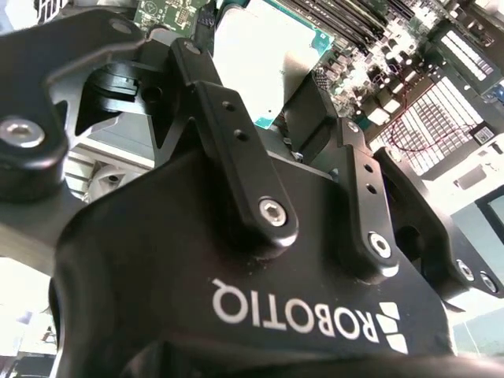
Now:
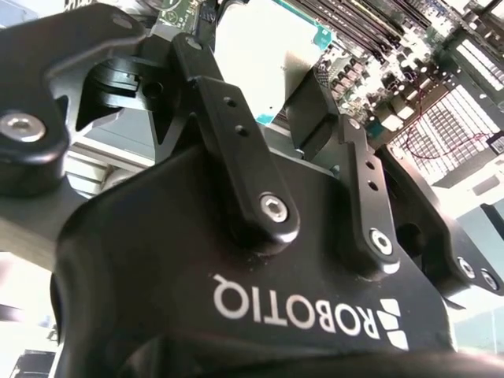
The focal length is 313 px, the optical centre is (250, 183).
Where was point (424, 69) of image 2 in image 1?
[409, 62]
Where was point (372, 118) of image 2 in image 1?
[358, 112]
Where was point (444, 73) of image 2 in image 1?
[430, 66]
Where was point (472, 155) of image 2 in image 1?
[457, 147]
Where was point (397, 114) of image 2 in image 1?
[383, 108]
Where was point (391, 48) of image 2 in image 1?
[375, 40]
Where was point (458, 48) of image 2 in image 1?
[443, 39]
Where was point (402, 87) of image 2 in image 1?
[387, 80]
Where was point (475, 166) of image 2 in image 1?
[458, 157]
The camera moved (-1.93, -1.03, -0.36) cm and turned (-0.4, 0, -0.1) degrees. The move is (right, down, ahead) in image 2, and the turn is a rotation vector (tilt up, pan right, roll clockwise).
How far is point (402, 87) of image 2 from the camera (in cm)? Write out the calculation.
In image 1: (387, 80)
Lens distortion: small
Corrected for the turn = (387, 80) rotated by (0.4, 0, 0.1) degrees = (388, 78)
Parallax in x = 388 − 402 = -14 px
Pixels from centre = 388 − 250 = 138 px
Depth = (focal length × move right − pixels from centre × move ahead) / parallax = (313 × (-1.93) − 138 × (-0.36)) / (-14) = (-604.09 − (-49.68)) / (-14) = -554.41 / (-14) = 39.6 cm
